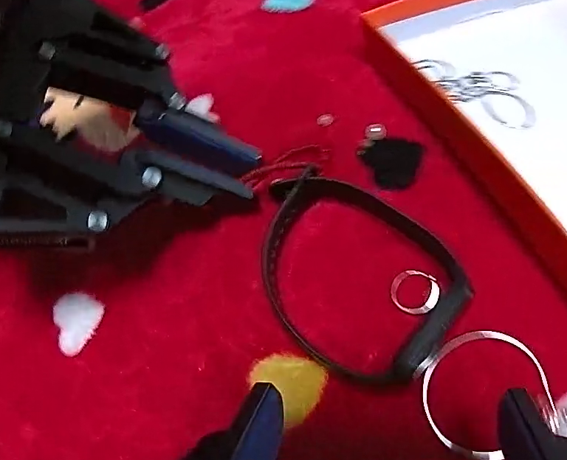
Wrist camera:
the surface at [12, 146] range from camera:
137 millimeters
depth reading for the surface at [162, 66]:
191 millimeters
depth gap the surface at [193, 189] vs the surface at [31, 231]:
43 millimeters
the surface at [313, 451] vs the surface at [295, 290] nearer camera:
the surface at [313, 451]
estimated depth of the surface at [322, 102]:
229 millimeters
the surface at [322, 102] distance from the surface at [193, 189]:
88 millimeters
